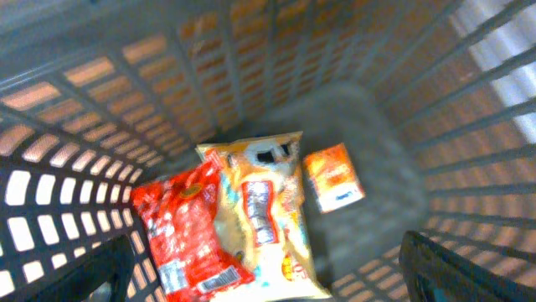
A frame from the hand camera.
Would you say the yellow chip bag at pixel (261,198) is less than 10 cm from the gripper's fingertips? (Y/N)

N

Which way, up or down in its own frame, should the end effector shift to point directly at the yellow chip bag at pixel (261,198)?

down

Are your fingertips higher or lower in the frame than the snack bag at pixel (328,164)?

lower

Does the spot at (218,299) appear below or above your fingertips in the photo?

below

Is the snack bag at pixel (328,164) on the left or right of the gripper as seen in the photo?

right

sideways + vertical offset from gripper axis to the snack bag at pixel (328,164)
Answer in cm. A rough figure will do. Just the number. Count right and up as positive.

(8, -9)

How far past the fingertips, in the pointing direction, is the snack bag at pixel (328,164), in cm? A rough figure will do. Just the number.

23

